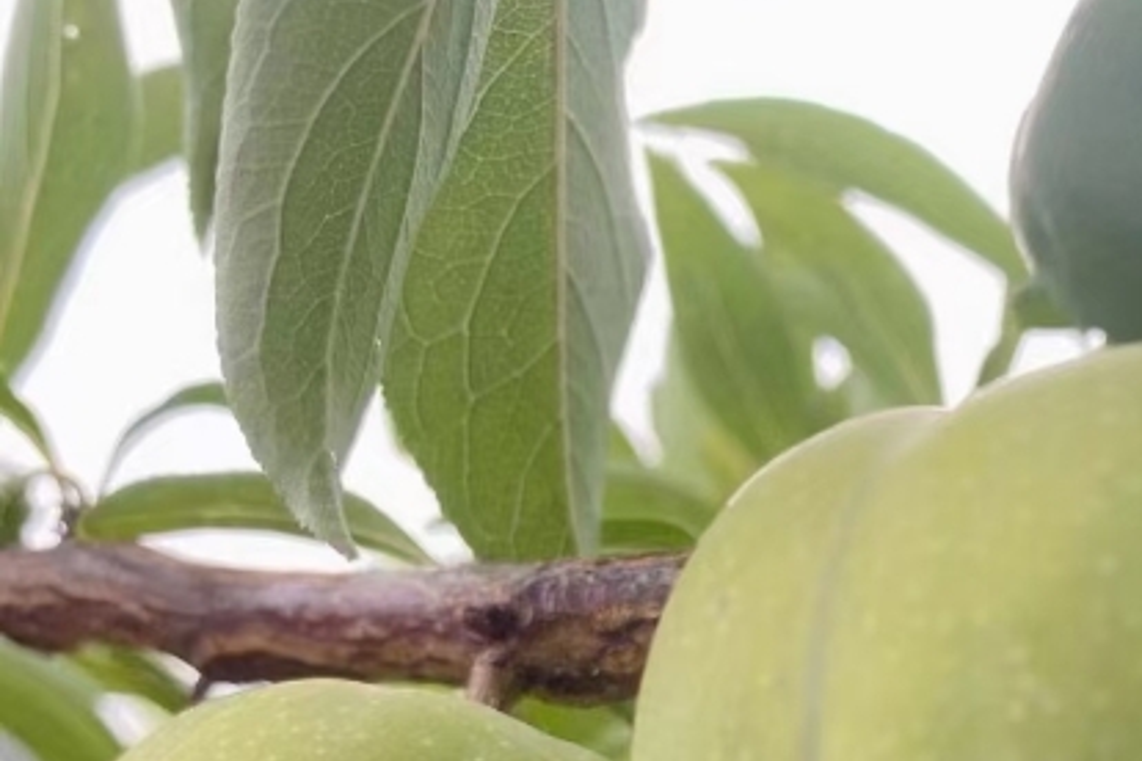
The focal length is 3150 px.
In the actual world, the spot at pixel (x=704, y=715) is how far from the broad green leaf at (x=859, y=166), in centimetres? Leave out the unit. 12.4
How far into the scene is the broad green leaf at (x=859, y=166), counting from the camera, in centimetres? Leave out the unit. 28.4
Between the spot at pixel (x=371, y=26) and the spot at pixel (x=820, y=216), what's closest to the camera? spot at pixel (x=371, y=26)
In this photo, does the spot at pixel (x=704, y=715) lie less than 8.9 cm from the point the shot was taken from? No.
